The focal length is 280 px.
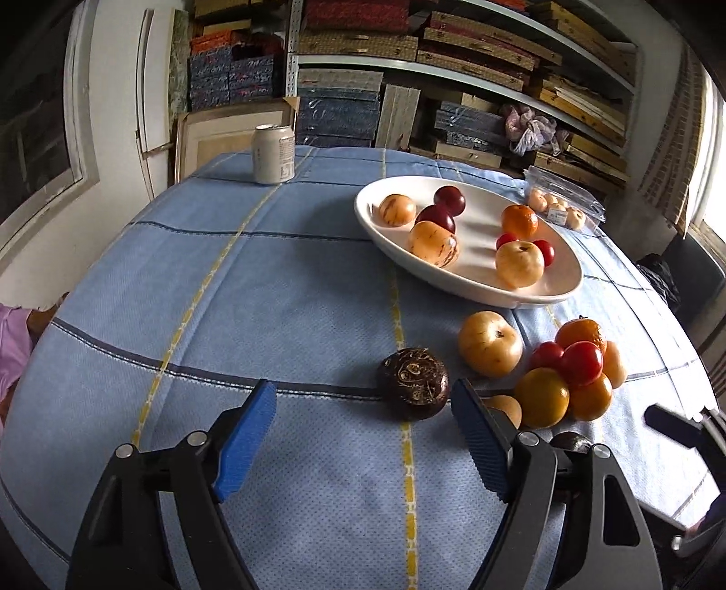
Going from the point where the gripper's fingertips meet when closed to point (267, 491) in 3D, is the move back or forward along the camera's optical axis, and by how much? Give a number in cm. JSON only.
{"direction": "back", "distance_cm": 2.0}

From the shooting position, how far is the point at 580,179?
3.360 feet

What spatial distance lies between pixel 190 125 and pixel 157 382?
145.7 cm

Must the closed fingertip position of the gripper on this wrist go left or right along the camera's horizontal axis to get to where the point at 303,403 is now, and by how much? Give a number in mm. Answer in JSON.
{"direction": "left", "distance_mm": 34}

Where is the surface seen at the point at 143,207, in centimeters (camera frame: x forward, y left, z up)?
(98.3, 108.6, 50.0)

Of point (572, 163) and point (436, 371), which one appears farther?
point (572, 163)

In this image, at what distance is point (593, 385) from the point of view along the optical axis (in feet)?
0.435

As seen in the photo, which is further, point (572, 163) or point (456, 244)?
point (572, 163)

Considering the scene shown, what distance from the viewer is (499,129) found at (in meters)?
1.052

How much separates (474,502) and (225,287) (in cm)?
23.1

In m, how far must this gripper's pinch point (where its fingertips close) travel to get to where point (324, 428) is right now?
0.037

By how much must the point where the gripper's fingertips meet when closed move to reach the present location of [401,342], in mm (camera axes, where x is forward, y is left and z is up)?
(57, -25, 12)

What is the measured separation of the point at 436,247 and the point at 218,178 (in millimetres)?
377

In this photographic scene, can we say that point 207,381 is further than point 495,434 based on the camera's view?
Yes

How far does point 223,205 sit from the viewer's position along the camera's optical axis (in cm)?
30.8

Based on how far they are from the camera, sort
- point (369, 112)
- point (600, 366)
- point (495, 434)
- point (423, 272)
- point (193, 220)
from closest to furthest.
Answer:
point (495, 434)
point (600, 366)
point (423, 272)
point (193, 220)
point (369, 112)

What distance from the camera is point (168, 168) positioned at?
1077 mm

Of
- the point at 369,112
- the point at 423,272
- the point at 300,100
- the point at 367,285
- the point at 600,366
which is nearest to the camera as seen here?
the point at 600,366

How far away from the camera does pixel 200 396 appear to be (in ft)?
0.463

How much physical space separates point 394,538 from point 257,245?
259 millimetres

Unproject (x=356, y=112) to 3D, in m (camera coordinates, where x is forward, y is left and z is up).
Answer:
(1.078, 0.039, 0.925)

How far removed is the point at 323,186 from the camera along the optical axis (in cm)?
37.3

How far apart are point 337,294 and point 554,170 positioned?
1422 mm

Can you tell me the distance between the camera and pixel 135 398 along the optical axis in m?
0.127

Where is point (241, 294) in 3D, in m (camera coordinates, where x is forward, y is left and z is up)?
(0.204, 0.097, 0.011)

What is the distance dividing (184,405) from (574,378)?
0.235m

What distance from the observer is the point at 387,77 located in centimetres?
99.7
